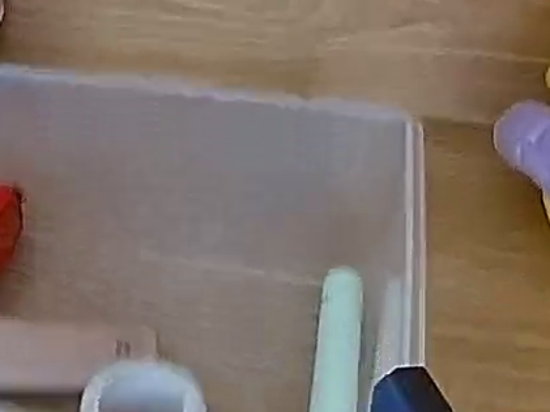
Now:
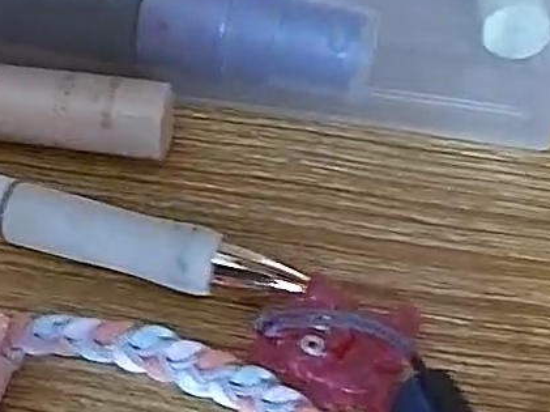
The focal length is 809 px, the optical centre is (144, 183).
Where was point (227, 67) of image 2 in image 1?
out of view
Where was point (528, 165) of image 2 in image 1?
out of view
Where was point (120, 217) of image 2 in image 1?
out of view
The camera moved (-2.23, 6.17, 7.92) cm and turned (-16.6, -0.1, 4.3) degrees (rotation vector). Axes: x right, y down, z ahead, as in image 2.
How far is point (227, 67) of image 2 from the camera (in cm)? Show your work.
In image 1: out of view, so can't triangulate
Depth ≈ 15.4 cm
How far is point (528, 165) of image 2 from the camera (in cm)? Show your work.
In image 1: out of view, so can't triangulate
Depth ≈ 14.9 cm
